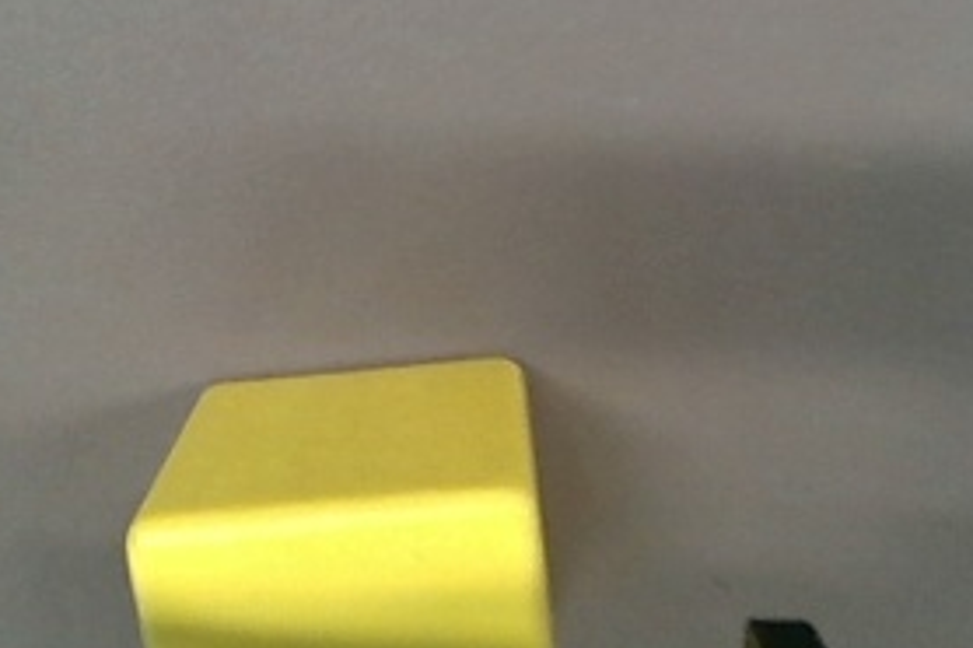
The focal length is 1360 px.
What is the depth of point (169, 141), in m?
0.201
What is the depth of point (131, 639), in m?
0.215
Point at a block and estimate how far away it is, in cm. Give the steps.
Pixel: (358, 621)
Opposite edges: (145, 642), (549, 602)
Span in the image = √((549 - 145)² + (642 - 602)²) = 406 px
Actual span ≈ 4.6 cm
Depth = focal length · actual span / span in the image = 1360 · 4.6 / 406 = 15.4 cm
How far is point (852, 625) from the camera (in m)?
0.212
